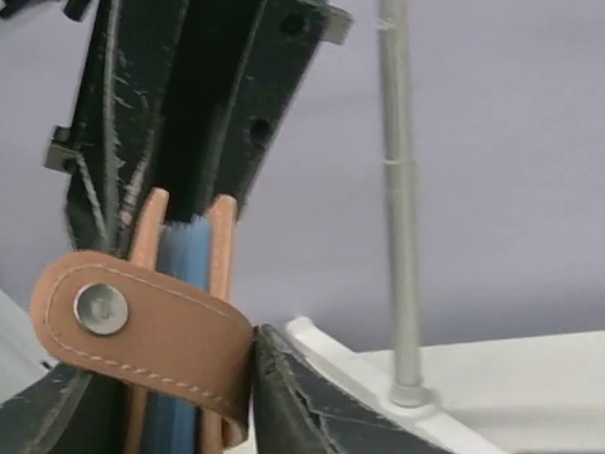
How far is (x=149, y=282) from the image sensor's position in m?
0.119

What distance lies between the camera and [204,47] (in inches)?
8.01

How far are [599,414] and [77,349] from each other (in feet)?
1.960

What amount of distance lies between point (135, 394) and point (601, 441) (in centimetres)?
55.5

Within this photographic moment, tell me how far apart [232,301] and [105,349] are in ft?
2.136

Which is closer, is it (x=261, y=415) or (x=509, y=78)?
(x=261, y=415)

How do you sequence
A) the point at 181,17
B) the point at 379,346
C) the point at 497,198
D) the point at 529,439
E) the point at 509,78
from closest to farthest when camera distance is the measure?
the point at 181,17, the point at 529,439, the point at 509,78, the point at 497,198, the point at 379,346

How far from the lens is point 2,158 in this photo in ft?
2.238

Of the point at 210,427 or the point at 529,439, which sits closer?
the point at 210,427

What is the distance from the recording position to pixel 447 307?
0.754m

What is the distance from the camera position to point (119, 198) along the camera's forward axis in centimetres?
18.5

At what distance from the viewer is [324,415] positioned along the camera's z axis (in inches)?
3.60

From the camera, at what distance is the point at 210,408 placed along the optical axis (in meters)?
0.124

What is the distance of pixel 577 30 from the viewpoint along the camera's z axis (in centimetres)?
63.2

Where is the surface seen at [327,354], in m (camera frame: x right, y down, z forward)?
(0.024, 0.138, 0.706)

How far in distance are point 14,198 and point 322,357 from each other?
0.390 meters

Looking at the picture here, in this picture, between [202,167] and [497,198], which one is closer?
[202,167]

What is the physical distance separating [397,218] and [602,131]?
26.1 centimetres

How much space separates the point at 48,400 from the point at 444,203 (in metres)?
0.640

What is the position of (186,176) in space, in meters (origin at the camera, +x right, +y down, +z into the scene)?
(-0.038, -0.016, 0.207)

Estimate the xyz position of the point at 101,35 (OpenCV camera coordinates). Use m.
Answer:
(-0.066, -0.063, 0.208)

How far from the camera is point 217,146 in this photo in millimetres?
198

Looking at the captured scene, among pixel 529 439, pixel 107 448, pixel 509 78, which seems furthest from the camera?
pixel 509 78
